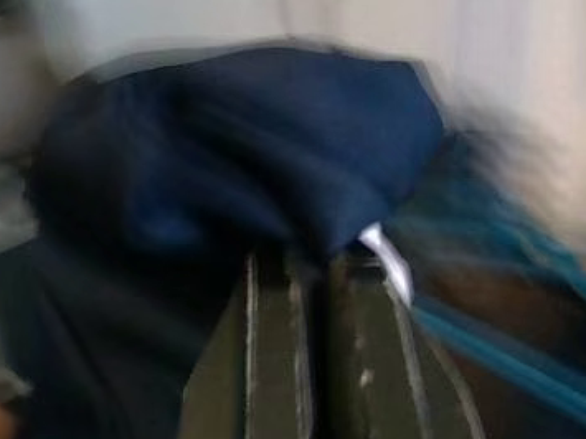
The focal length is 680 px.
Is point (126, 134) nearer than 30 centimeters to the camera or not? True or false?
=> true
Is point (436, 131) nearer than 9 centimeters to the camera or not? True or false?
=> false
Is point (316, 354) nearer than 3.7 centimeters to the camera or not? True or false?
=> false
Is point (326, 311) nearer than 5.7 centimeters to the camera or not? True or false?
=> false
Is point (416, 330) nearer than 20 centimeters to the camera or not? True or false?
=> true
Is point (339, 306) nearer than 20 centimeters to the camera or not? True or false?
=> true
